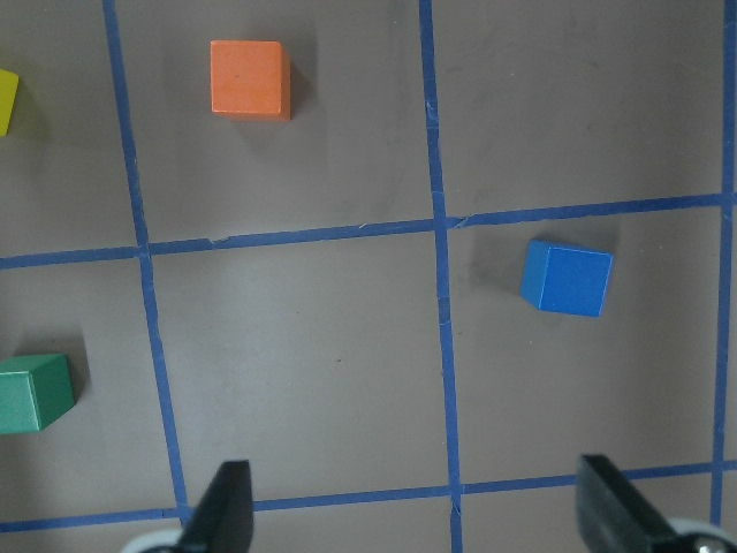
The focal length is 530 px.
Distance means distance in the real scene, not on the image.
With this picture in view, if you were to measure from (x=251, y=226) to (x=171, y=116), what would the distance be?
106 mm

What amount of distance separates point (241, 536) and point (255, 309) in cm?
32.3

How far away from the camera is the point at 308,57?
414 mm

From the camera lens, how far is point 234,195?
43.2 cm

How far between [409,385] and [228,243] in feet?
0.639

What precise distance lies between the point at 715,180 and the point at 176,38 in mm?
446

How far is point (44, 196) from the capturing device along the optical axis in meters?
0.430

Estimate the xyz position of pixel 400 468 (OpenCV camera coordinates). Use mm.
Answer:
(22, 175, 475)

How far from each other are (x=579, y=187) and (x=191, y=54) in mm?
326

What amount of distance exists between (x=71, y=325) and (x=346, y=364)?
234mm

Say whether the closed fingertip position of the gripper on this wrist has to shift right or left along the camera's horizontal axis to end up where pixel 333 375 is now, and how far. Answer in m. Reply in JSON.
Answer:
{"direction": "left", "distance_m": 0.047}

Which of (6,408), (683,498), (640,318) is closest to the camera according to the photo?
(6,408)

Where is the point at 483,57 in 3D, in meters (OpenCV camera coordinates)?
(0.084, -0.169, 0.416)

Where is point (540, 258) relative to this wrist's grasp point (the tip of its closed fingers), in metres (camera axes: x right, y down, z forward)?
(0.117, -0.071, 0.252)

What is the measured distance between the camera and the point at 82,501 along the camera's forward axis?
47.7cm

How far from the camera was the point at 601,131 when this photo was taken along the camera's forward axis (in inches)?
16.81

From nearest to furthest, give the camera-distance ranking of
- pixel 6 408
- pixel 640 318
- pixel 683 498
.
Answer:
pixel 6 408 → pixel 640 318 → pixel 683 498

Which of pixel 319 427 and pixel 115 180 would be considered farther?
pixel 319 427

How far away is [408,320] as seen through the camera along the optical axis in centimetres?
45.2

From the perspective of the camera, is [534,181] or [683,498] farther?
[683,498]

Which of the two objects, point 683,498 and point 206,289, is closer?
point 206,289

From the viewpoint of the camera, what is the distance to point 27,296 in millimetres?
444

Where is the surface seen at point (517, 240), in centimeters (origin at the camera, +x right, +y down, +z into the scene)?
(11.8, -2.7, 44.1)

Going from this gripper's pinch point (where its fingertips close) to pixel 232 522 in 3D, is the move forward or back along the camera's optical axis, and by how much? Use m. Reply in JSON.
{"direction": "back", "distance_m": 0.034}

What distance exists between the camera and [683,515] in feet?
1.598

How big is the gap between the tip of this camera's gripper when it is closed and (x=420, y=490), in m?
0.349

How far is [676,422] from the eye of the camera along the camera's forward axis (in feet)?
1.546
